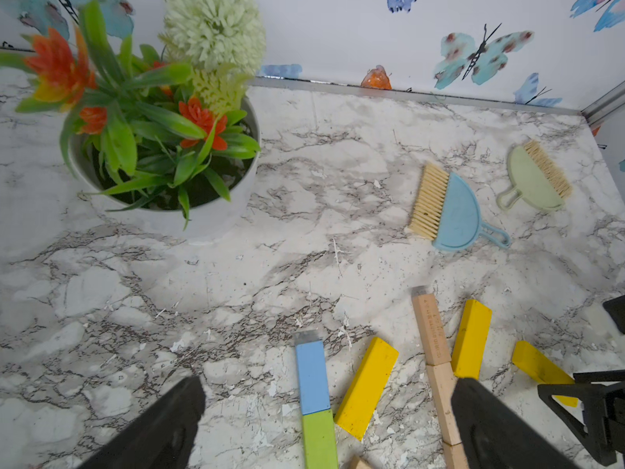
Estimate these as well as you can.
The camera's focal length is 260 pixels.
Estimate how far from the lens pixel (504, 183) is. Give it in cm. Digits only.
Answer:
41.9
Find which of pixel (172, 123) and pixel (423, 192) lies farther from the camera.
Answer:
pixel (423, 192)
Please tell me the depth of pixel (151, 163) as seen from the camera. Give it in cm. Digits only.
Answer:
16.6
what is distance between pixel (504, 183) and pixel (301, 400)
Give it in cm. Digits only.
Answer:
43.4
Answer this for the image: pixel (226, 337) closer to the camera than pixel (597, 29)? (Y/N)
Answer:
Y
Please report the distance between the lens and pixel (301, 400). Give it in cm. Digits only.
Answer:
25.6
